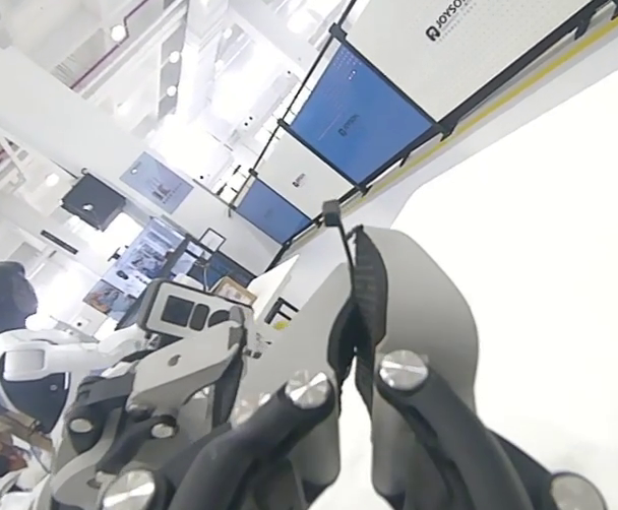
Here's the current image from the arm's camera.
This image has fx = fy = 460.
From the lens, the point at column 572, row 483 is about 0.063 meters away.
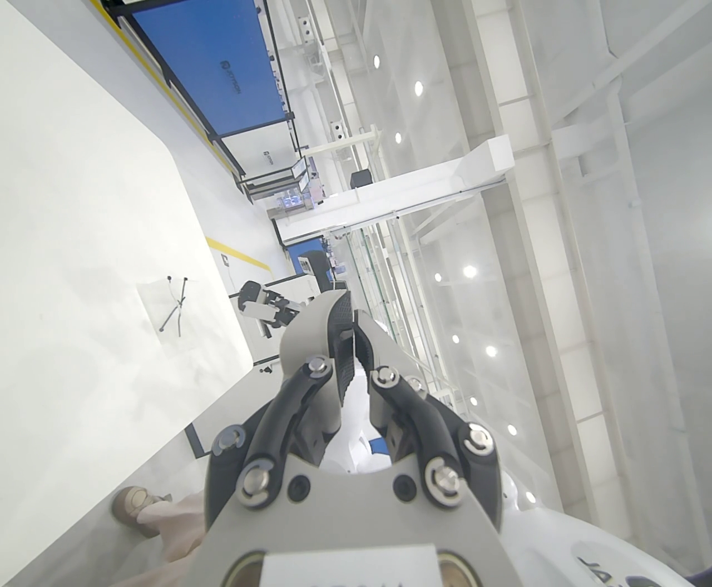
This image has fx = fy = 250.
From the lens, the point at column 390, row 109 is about 4.137 meters away.
